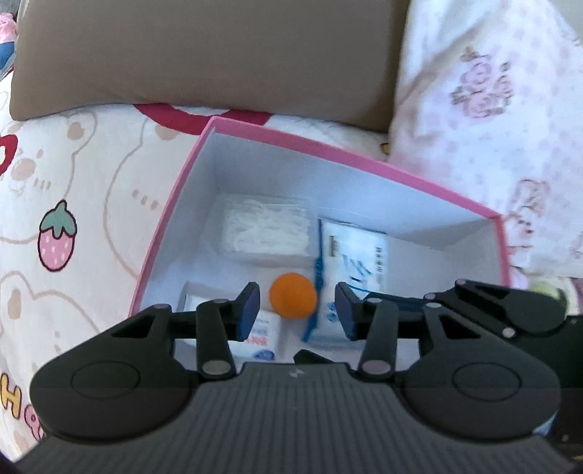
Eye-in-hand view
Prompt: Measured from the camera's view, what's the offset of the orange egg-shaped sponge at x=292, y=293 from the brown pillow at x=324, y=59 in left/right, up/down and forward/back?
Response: Left: 3.4 cm, then down: 23.0 cm, then back: 2.8 cm.

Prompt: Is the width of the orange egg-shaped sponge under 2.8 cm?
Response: No.

